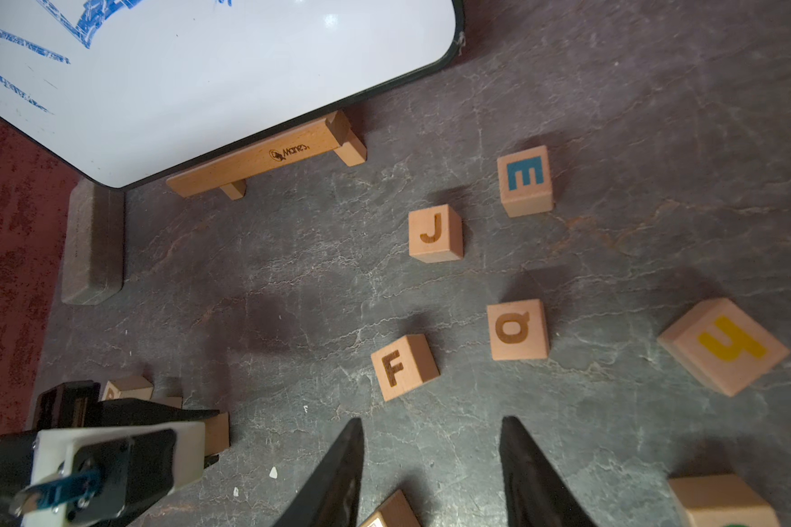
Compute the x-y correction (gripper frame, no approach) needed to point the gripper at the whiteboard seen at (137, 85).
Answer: Left 22.4 cm and up 9.9 cm
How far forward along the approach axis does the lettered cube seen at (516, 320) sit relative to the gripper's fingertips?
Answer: 7.6 cm
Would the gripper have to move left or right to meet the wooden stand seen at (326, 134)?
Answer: Left
